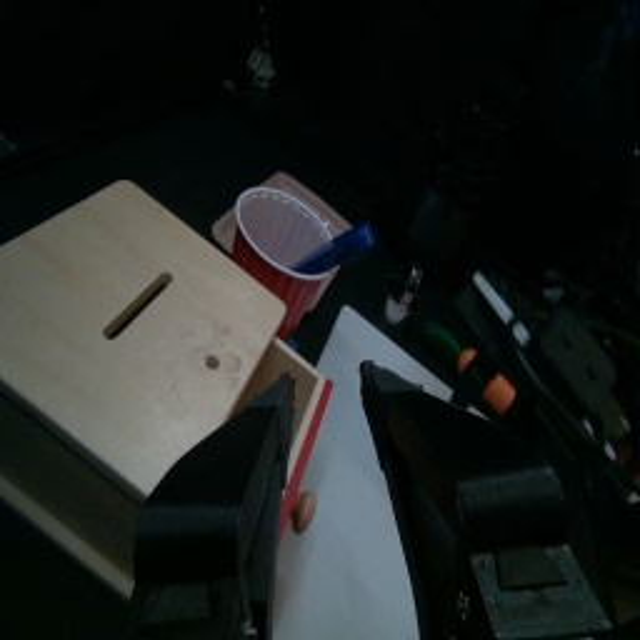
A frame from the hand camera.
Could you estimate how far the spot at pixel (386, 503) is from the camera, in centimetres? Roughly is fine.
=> 36
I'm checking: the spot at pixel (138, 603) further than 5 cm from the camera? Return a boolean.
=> true
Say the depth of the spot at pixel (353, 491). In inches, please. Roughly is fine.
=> 14
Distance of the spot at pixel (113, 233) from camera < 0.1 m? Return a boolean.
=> false
